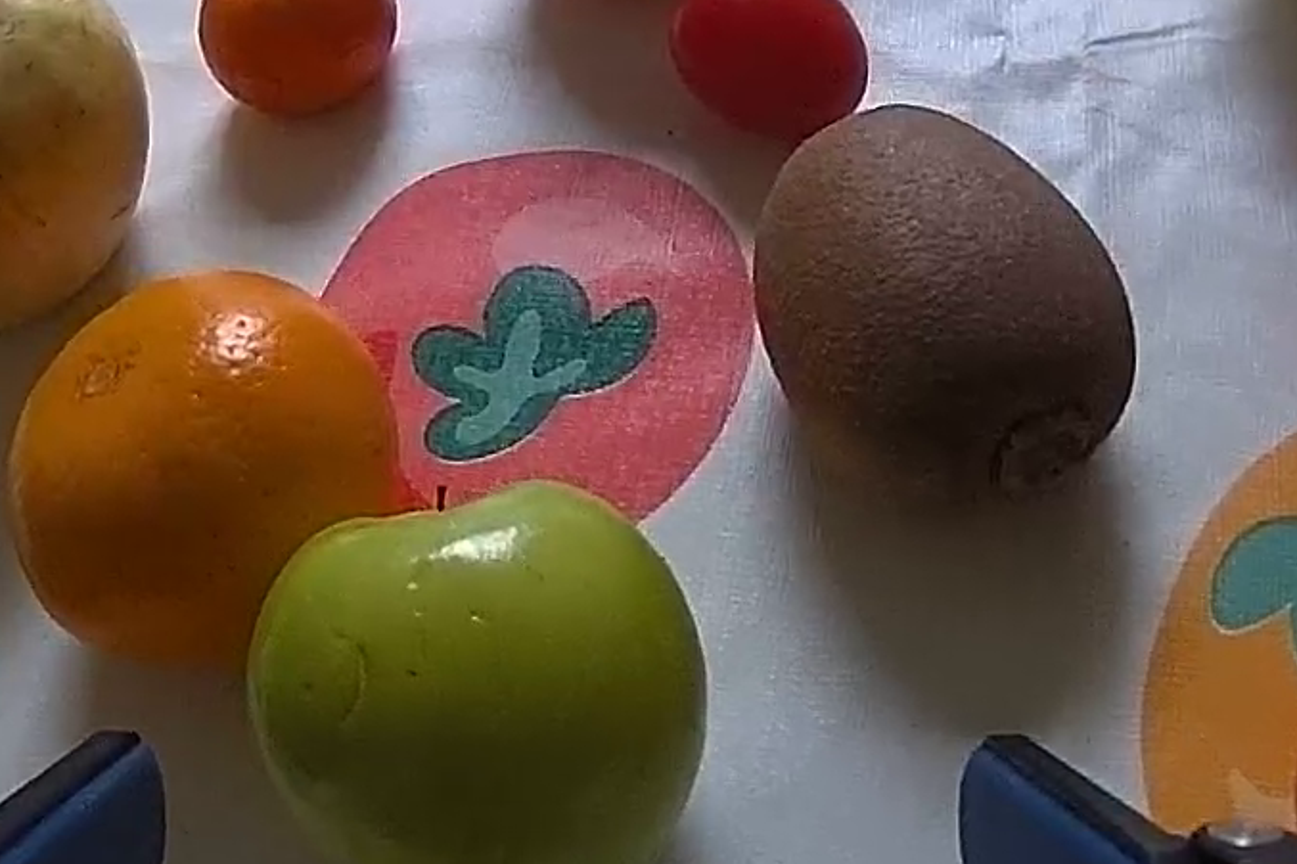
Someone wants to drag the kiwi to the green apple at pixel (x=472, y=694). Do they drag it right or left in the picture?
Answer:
left
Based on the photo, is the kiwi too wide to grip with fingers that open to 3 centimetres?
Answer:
yes
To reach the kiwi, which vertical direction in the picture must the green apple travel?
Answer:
up
